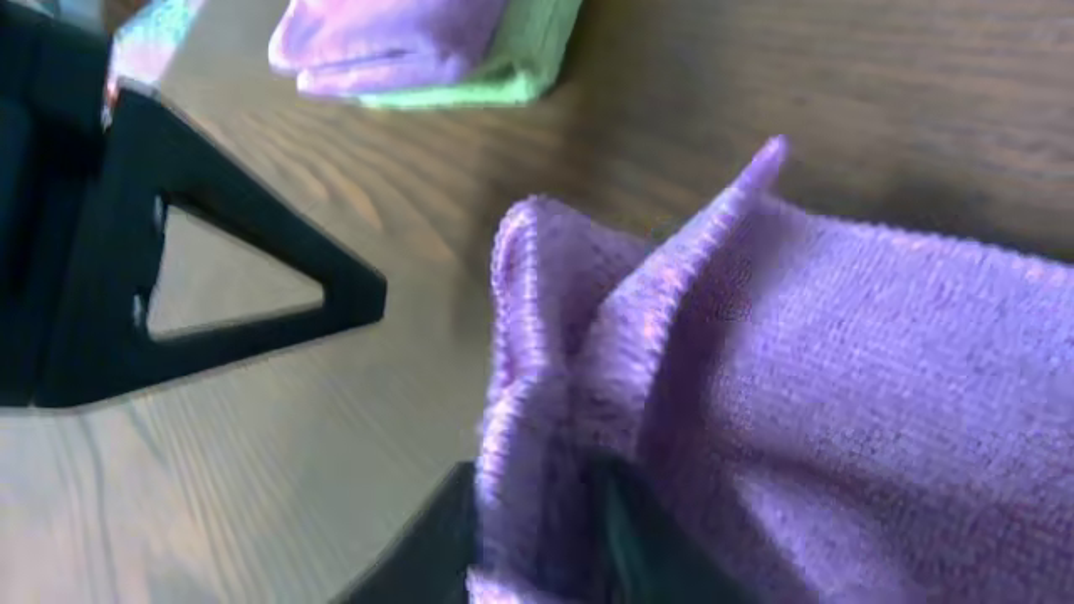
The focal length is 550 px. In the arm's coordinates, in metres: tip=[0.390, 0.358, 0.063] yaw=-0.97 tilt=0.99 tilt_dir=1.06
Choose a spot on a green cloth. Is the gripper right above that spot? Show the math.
Green cloth: at (505, 69)
Going straight down, the gripper lands at: (675, 515)
Error right in the picture: about -0.049 m
Error up in the picture: about 0.175 m
Picture right, in the arm's axes = (cos(yaw), sin(yaw)) = (cos(-0.97), sin(-0.97)) = (0.565, -0.825)
Picture up, in the arm's axes = (-sin(yaw), cos(yaw)) = (0.825, 0.565)
Move = error right * picture right + error up * picture up = -0.049 * (0.565, -0.825) + 0.175 * (0.825, 0.565) = (0.117, 0.139) m
New position = tip + move = (0.390, 0.358) + (0.117, 0.139) = (0.507, 0.497) m
Length of the move = sqrt(0.117^2 + 0.139^2) = 0.182 m
Lined up (within 0.02 m)? 0.182 >= 0.02, so no
